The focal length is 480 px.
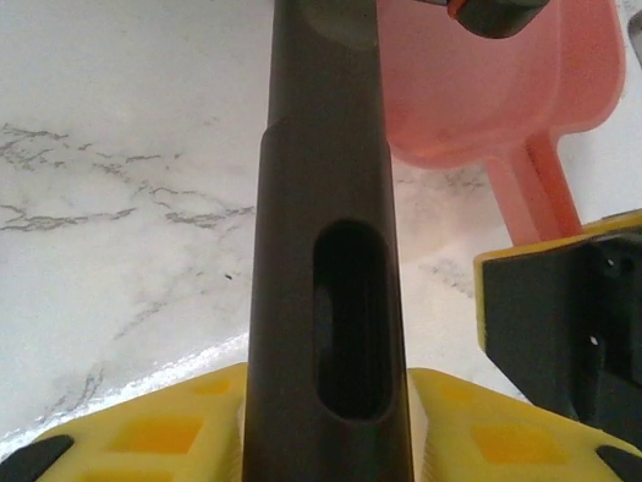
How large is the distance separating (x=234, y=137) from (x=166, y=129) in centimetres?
2.2

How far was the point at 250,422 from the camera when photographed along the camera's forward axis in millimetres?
70

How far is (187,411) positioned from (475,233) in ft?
0.597

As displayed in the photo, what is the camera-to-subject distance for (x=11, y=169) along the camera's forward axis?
130 mm

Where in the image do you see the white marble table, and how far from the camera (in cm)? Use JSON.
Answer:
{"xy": [88, 135], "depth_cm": 13.8}

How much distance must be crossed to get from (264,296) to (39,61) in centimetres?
10.4

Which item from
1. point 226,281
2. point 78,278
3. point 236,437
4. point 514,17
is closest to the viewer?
point 236,437

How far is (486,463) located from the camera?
62 millimetres

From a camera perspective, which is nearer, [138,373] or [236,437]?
[236,437]

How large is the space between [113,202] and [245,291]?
53 mm

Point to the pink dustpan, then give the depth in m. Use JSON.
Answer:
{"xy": [516, 86], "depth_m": 0.214}

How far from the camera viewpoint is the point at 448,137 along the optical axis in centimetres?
19.9

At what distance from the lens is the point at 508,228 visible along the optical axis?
0.616 ft

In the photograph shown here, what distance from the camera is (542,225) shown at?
0.178 meters

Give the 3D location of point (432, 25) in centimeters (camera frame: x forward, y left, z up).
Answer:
(18.8, -4.4, 8.6)

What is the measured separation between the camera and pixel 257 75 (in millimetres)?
160

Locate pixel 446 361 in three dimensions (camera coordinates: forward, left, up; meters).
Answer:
(0.232, -0.062, -0.059)

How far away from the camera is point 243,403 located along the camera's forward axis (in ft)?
0.263

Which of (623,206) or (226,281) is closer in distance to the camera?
(226,281)

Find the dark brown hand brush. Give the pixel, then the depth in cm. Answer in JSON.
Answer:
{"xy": [323, 257], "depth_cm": 8.1}
